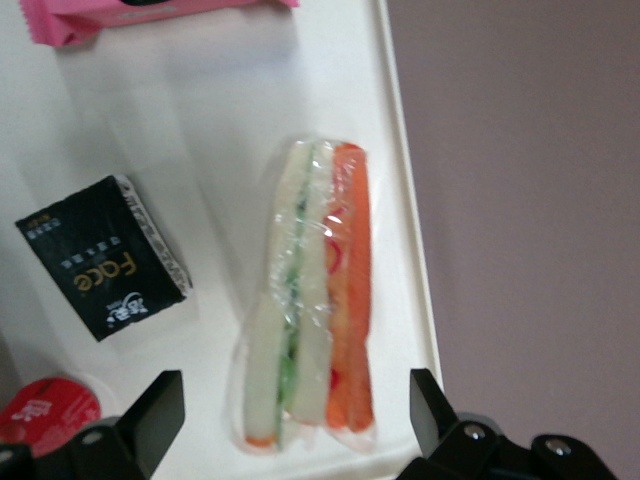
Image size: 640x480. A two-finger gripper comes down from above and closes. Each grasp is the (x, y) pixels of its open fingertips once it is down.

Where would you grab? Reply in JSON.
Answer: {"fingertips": [[236, 291], [384, 292]]}

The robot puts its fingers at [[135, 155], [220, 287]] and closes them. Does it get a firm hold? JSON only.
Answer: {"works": false, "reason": "slips"}

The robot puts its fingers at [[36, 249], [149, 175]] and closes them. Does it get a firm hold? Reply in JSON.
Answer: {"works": true}

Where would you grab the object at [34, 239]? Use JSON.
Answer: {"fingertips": [[43, 282], [188, 219]]}

